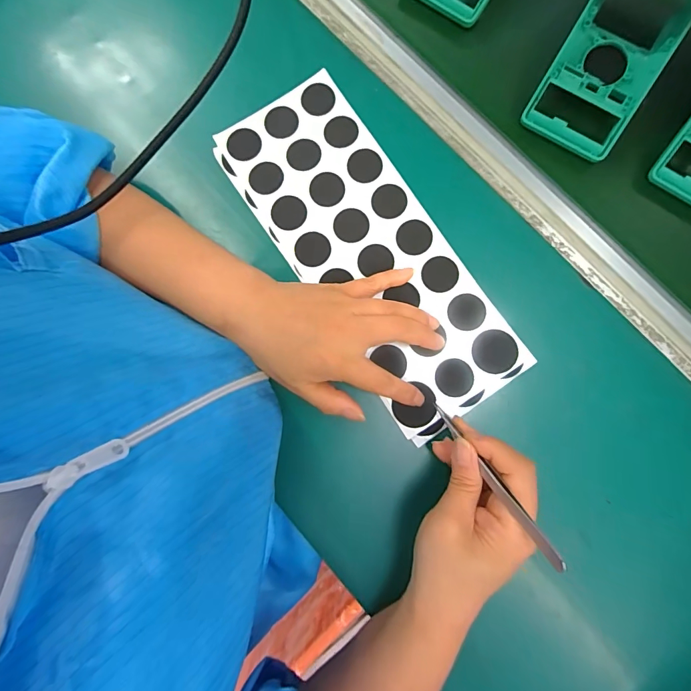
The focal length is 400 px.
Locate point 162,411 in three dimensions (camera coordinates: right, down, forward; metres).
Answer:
(-0.103, 0.036, 0.230)

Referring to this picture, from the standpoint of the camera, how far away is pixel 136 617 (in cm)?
16.7

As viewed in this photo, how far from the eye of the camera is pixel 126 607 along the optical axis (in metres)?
0.170

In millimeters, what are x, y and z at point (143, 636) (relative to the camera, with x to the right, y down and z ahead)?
(-77, 111, 164)

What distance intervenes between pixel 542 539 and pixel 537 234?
231 millimetres

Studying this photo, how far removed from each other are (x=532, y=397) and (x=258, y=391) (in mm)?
216

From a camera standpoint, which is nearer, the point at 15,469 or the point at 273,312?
the point at 15,469

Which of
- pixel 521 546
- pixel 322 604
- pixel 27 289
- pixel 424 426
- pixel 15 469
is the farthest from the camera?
pixel 322 604

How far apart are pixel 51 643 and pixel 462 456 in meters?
0.213

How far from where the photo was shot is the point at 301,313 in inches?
10.95

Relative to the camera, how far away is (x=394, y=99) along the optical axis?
337 millimetres

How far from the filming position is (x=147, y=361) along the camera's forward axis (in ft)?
0.804

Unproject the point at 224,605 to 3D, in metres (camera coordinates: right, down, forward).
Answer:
(-0.056, 0.120, 0.196)

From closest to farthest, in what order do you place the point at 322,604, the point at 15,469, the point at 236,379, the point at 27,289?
the point at 15,469 → the point at 27,289 → the point at 236,379 → the point at 322,604

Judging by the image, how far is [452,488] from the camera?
0.844ft

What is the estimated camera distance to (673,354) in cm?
30.9

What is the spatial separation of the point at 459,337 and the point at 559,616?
8.73 inches

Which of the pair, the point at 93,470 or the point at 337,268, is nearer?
the point at 93,470

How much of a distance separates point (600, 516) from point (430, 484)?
13.0cm

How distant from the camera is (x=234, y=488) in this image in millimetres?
220

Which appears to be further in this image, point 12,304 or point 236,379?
point 236,379

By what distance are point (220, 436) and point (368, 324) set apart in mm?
119

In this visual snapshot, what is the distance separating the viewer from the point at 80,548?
0.185 m
